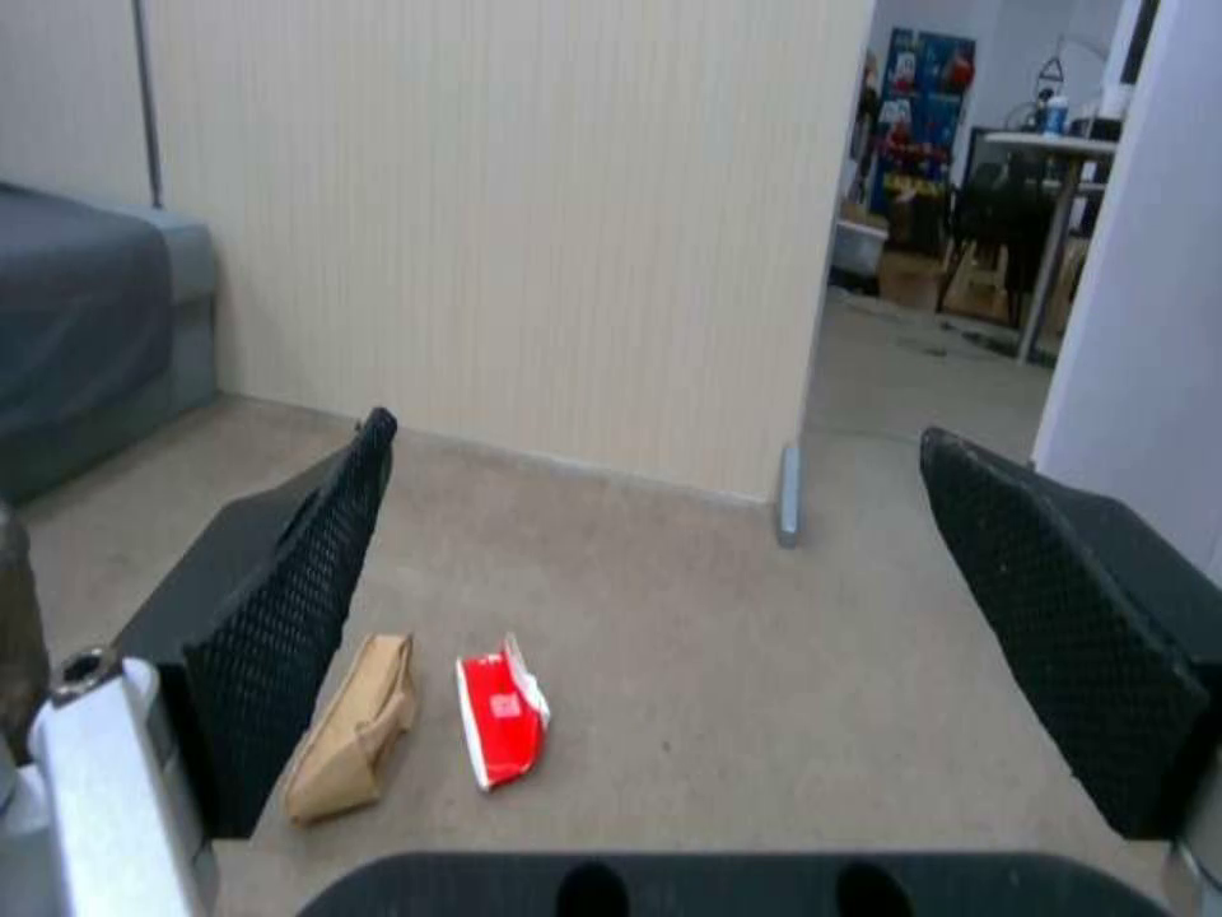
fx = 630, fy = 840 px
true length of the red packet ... 147mm
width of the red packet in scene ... 91mm
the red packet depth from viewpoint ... 720mm
